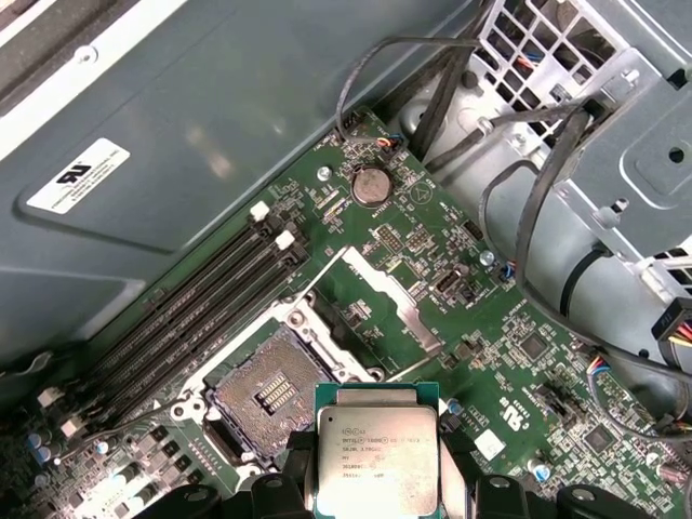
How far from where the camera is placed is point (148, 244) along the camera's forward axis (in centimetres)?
20.3

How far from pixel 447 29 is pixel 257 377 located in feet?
0.720

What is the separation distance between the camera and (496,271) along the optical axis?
9.08 inches

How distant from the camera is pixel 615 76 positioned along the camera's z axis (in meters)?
0.169

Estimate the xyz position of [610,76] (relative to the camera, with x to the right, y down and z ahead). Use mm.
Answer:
(107, -77, 172)

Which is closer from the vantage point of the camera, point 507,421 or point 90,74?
point 90,74

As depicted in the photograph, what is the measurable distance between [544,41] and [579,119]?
4.8 cm

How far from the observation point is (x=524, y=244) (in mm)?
188

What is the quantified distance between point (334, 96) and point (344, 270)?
9.0 centimetres

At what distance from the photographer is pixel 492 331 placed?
0.754 ft

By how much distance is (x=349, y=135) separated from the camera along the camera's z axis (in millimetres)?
233

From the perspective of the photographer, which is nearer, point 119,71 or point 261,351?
point 119,71

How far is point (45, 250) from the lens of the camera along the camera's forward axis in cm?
15.0

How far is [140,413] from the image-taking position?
234 millimetres

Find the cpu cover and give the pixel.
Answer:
(387, 285)

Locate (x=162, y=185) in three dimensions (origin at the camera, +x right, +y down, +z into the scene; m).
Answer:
(-0.073, -0.032, 0.169)

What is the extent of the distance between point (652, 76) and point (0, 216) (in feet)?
0.731

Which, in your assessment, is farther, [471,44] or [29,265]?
[471,44]
